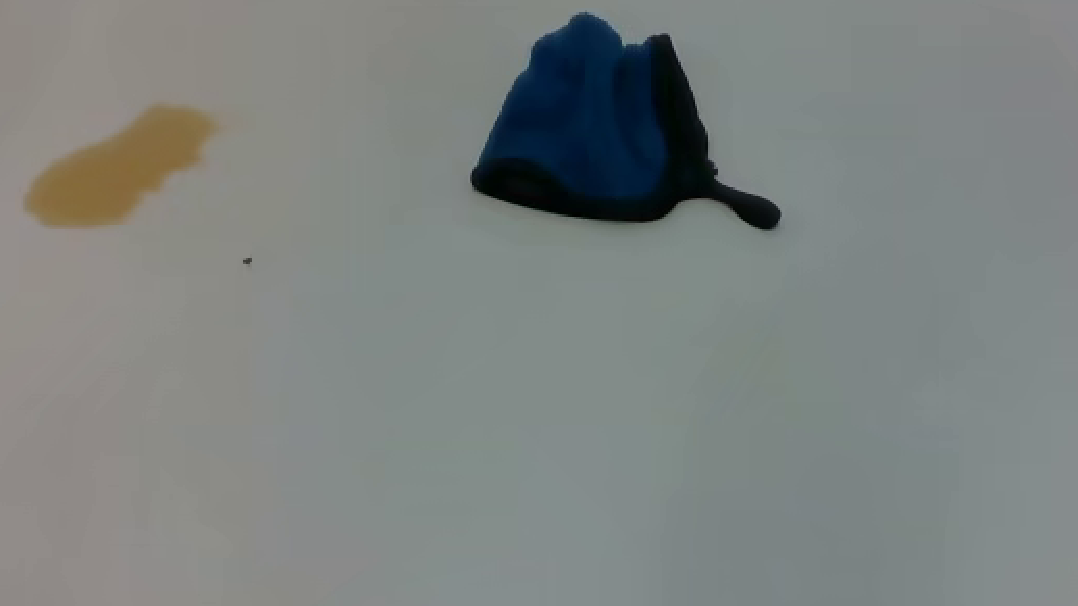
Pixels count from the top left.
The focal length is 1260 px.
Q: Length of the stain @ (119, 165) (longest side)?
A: It's about 97mm long.
